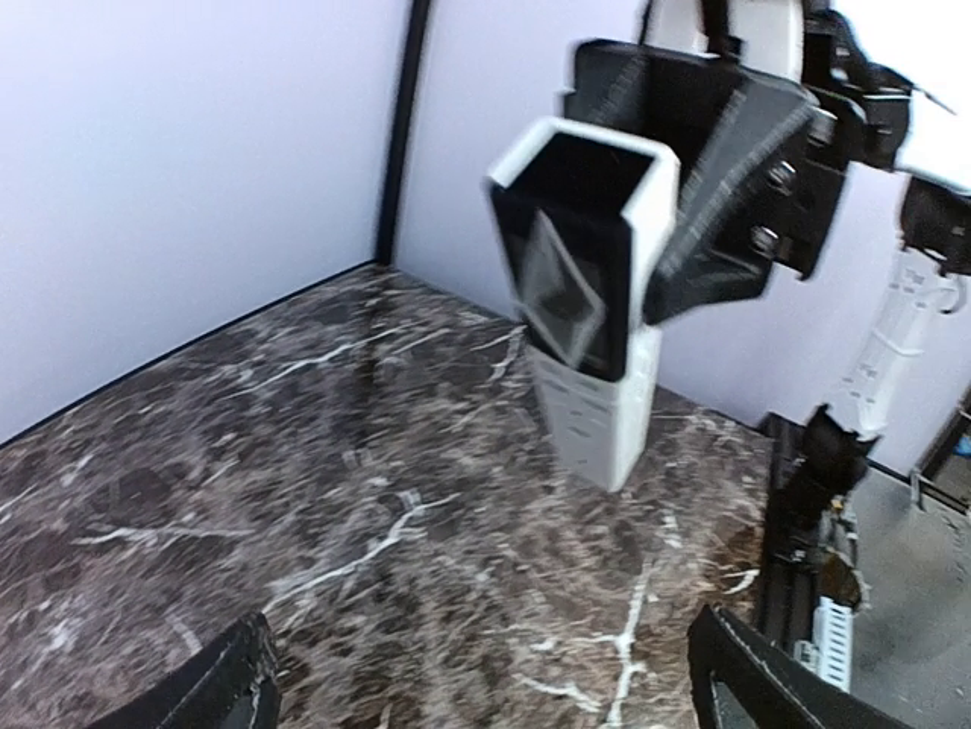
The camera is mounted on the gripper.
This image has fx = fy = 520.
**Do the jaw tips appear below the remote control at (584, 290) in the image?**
yes

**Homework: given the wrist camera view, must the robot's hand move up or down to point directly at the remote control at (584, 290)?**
up

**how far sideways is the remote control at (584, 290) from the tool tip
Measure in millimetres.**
right by 20 mm

